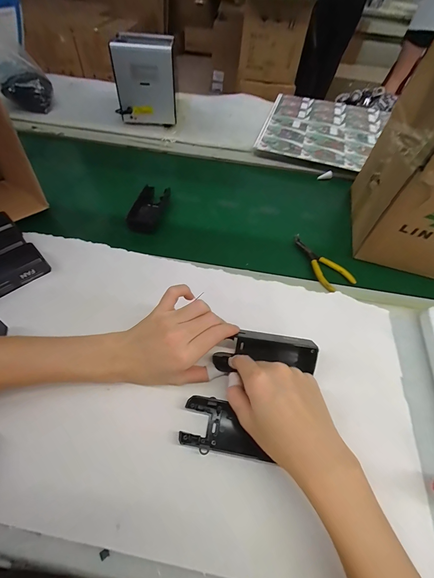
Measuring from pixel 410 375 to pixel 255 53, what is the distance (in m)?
1.98

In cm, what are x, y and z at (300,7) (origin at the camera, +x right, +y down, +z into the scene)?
(44.7, -150.0, 143.1)

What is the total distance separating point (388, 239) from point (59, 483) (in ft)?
1.59

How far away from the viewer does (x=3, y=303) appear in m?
0.34

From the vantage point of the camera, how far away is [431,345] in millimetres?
329

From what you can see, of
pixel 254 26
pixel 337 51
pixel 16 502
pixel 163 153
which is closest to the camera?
pixel 16 502

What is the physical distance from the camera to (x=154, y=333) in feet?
0.85

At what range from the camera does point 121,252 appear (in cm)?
39.1

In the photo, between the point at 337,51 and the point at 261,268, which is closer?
the point at 261,268

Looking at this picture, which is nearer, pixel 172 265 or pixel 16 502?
pixel 16 502

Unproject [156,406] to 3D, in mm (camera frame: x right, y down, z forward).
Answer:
(-64, 124, 285)

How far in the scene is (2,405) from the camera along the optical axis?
0.913 ft

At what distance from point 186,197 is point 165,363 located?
0.34 meters

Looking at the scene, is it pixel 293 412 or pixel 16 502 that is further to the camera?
pixel 16 502

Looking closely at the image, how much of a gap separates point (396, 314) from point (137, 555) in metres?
0.39

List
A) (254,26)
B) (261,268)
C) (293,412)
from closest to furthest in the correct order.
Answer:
1. (293,412)
2. (261,268)
3. (254,26)

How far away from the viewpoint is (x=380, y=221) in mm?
380

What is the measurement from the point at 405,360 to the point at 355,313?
0.08m

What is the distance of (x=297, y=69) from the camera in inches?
66.88

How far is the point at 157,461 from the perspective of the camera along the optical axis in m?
0.26

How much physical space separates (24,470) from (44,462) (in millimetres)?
17

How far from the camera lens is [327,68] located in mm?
1819

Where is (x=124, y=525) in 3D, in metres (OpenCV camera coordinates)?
(-0.079, 0.202, 0.229)
